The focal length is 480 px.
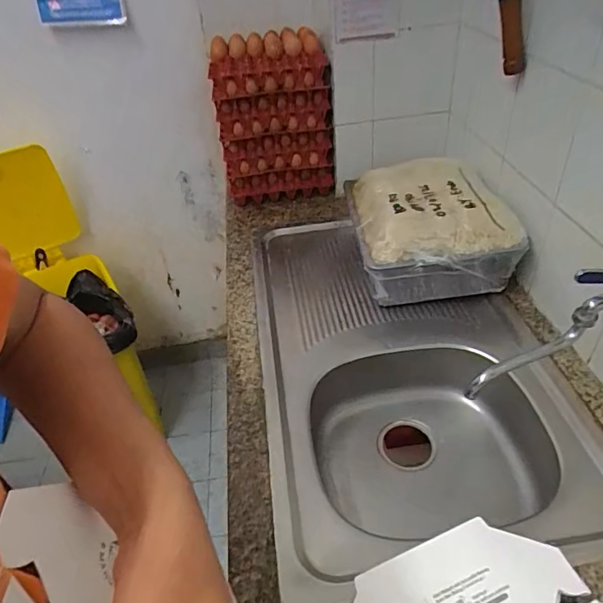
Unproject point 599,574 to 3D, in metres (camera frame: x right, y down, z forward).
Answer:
(0.350, 0.321, 0.564)

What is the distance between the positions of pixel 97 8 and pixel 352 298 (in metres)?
1.04

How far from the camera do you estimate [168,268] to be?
177.9 centimetres

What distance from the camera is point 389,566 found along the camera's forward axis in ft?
1.78

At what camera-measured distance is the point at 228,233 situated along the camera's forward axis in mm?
1236

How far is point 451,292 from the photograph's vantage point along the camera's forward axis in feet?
3.07

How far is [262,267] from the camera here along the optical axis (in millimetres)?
1144

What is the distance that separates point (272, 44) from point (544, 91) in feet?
2.32

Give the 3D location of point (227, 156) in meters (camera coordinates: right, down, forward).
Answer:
(-0.209, -0.406, 1.344)

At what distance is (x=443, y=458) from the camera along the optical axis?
857 mm

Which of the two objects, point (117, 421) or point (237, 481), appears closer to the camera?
point (117, 421)

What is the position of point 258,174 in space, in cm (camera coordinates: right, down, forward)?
(-11.6, -34.3, 129.3)

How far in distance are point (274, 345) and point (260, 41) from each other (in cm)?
87.0

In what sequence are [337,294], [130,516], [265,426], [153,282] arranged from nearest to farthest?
[130,516] < [265,426] < [337,294] < [153,282]

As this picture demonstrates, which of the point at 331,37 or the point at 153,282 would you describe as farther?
the point at 153,282

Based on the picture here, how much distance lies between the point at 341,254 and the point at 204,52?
0.73m

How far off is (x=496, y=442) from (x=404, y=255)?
0.37 meters

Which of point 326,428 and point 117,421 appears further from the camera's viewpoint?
point 326,428

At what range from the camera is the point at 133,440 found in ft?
1.05

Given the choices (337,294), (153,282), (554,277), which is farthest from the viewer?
(153,282)

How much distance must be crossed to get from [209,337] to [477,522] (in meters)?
1.51

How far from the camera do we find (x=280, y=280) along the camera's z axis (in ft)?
3.66

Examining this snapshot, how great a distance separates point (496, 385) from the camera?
0.86m
